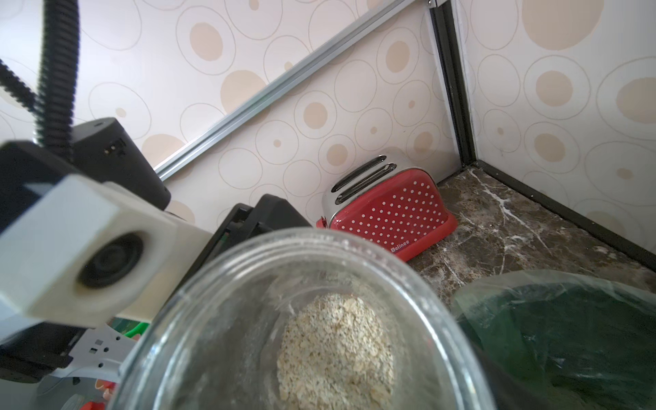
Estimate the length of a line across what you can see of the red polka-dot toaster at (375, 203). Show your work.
Actual size ≈ 22.9 cm
Edges: (354, 170), (410, 258)
Size in the image = √((410 - 354)² + (258 - 170)²) = 104 px
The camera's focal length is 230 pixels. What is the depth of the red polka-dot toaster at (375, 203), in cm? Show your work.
Depth = focal length × actual size / size in the image = 230 × 22.9 / 104 = 50.6 cm
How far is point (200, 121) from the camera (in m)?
0.503
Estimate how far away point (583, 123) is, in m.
0.363
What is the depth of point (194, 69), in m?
0.457
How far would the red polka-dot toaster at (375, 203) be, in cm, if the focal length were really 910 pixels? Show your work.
Depth = focal length × actual size / size in the image = 910 × 22.9 / 104 = 200.4 cm
